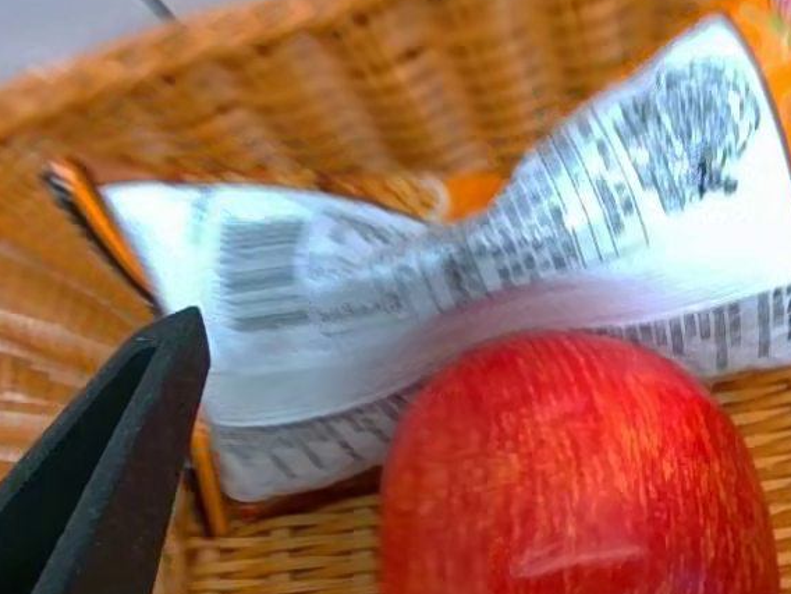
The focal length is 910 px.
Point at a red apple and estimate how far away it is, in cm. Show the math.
Pixel: (575, 524)
Edges: (383, 527), (769, 527)
Size in the image = 769 − 383 = 386 px
Real size ≈ 7.3 cm
Depth = focal length × real size / size in the image = 910 × 7.3 / 386 = 17.2 cm
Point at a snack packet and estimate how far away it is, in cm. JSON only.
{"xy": [780, 186], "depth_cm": 17.9}
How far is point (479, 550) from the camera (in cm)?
16.1
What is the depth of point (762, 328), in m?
0.193
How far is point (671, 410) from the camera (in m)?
0.172
